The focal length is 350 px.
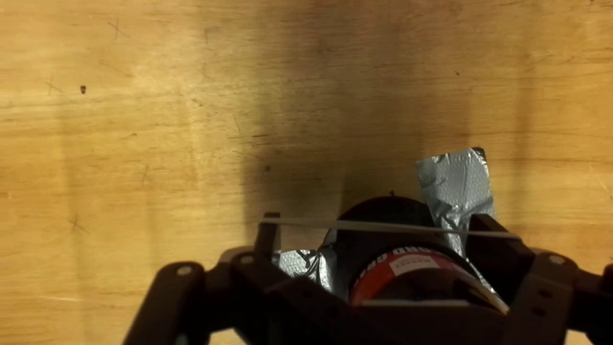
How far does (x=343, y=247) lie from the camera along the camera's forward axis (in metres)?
0.24

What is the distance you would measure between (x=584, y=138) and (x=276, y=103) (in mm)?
219

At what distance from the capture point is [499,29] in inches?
9.43

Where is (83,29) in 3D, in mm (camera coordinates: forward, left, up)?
(246, 157, 101)

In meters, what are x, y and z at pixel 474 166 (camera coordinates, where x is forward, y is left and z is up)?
(0.252, -0.120, 0.006)

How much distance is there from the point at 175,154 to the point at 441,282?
196mm

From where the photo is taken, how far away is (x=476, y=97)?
246mm

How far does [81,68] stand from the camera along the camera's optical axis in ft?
0.82

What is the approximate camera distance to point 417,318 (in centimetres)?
8.7

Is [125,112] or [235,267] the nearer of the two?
[235,267]

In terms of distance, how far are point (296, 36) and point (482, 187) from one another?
170mm

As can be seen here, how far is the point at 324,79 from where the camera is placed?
0.25 m

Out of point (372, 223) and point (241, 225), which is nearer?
point (372, 223)

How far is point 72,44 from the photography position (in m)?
0.25

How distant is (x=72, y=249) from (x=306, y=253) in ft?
0.58

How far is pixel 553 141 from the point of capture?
249 millimetres

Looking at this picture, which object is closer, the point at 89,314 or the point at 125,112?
the point at 125,112
